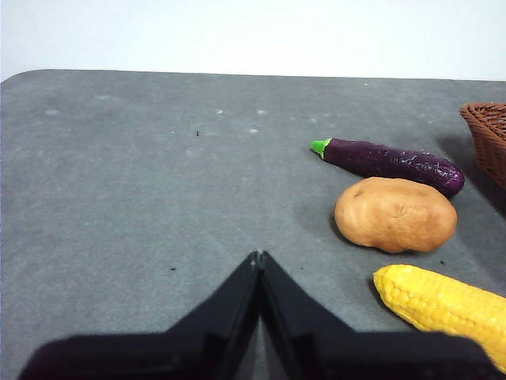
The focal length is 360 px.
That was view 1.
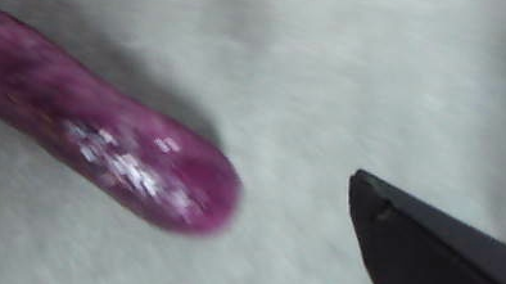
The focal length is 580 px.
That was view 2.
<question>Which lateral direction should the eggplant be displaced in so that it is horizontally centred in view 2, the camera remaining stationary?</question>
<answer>right</answer>
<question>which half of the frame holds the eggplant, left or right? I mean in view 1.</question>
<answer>right</answer>
